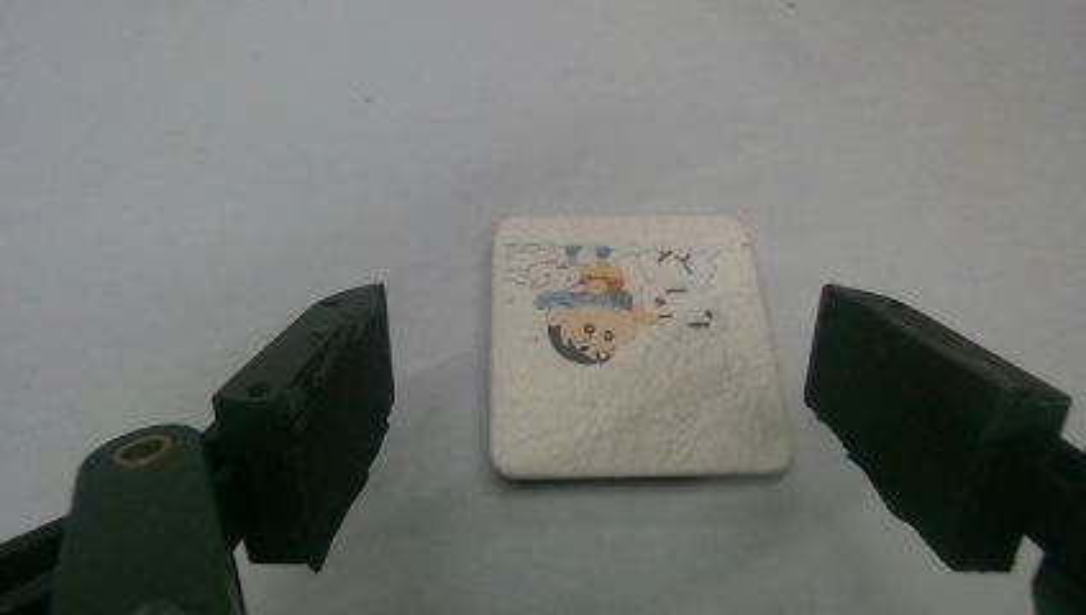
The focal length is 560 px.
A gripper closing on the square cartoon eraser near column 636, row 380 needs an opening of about 6 centimeters.
